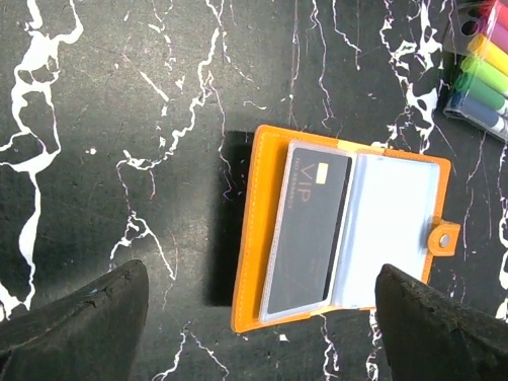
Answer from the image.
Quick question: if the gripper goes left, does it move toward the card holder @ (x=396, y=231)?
no

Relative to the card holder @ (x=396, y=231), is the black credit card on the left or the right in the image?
left

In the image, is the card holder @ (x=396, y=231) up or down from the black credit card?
down

